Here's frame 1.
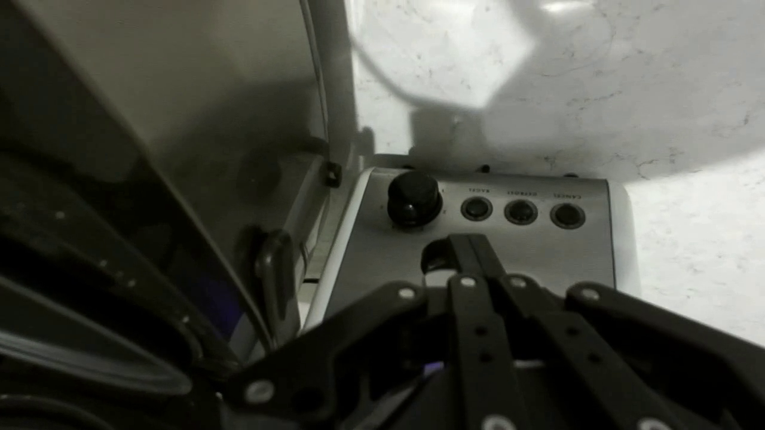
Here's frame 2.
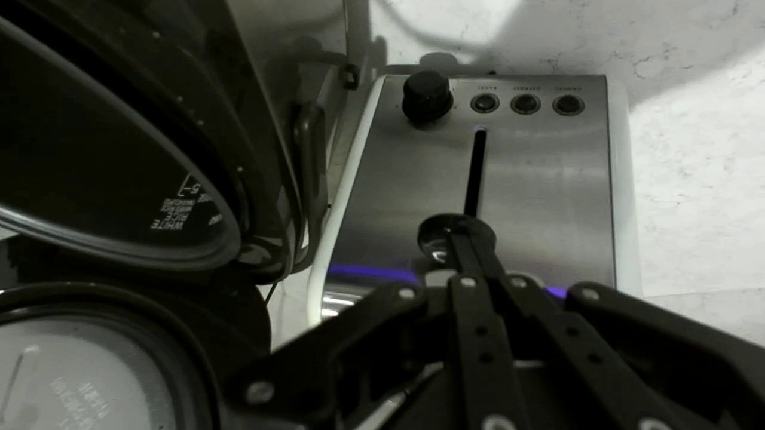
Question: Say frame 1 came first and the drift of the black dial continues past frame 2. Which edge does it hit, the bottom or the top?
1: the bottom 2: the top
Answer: 2

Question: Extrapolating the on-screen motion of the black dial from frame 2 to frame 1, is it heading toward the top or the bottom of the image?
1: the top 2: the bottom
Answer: 2

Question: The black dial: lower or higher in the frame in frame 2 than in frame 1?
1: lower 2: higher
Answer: 2

